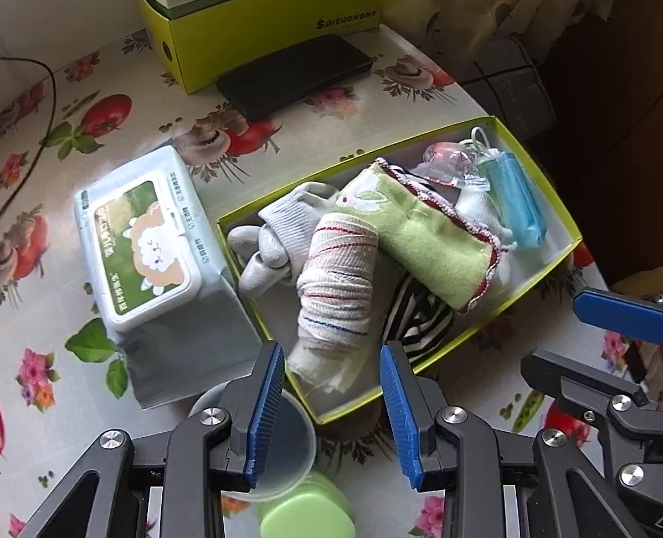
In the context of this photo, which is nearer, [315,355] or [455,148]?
[315,355]

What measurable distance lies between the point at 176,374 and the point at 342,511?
128 millimetres

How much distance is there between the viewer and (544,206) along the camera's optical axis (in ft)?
0.931

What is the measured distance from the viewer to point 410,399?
88 millimetres

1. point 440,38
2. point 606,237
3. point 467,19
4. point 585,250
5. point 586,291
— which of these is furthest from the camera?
point 606,237

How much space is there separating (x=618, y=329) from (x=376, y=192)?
0.167 m

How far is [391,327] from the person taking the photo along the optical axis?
215 millimetres

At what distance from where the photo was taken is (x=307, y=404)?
0.196m

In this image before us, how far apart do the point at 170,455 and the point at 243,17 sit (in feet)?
1.150

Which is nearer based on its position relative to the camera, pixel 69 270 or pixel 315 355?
pixel 315 355

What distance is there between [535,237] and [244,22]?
33.7cm

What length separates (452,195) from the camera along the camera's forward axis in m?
0.260

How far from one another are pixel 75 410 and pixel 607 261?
49.19 inches

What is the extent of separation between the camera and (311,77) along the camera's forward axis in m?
0.313

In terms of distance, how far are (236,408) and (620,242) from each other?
3.626 ft

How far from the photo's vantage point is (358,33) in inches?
14.49

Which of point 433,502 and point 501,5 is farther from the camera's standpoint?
point 501,5

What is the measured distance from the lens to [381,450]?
0.218m

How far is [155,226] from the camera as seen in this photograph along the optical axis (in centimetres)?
18.5

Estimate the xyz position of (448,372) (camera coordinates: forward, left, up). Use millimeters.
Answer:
(242, -89, -79)

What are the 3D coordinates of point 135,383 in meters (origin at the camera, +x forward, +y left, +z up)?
(0.181, 0.123, -0.073)

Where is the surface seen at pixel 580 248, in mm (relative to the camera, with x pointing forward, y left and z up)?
(287, -260, 21)

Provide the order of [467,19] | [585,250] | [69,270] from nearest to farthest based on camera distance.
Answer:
[69,270] < [585,250] < [467,19]
